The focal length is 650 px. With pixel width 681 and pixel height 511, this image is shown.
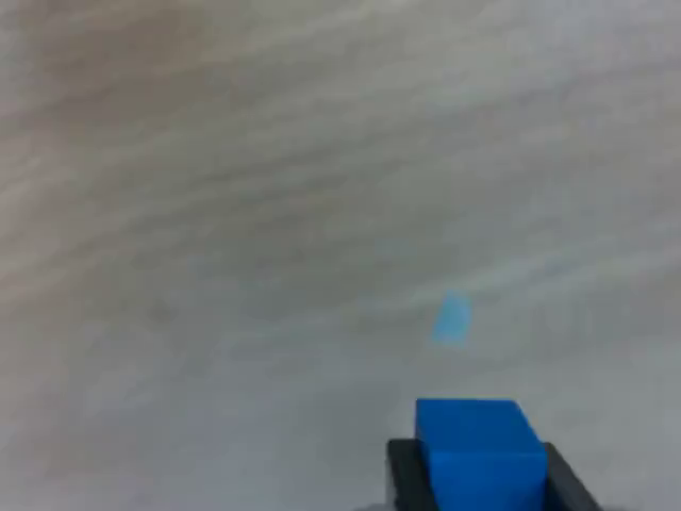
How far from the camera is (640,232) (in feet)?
0.644

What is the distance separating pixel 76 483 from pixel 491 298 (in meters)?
0.143

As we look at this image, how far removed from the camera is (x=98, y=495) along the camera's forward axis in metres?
0.210

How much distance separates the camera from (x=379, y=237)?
0.190 m

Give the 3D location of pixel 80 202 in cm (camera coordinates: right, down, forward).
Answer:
(-7.1, -1.5, 18.0)

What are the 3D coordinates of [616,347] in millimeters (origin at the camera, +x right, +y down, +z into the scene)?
(88, 29, 208)

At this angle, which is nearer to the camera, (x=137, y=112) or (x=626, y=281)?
(x=137, y=112)

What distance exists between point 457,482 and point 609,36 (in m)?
0.124

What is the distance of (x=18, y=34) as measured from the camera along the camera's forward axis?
0.164 meters

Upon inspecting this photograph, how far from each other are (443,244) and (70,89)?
0.110 m

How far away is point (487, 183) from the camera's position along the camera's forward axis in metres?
0.187

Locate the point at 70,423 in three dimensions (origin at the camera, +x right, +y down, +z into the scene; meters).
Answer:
(-0.082, 0.051, 0.201)

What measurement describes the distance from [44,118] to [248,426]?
0.108 m

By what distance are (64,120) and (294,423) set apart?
0.366 ft

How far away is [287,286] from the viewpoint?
19.3cm

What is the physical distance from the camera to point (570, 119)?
0.183 meters

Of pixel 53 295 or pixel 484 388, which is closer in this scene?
pixel 53 295

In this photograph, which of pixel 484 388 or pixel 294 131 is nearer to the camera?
pixel 294 131

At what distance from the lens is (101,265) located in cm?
18.6

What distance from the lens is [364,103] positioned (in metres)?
0.177

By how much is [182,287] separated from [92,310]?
2.7 cm
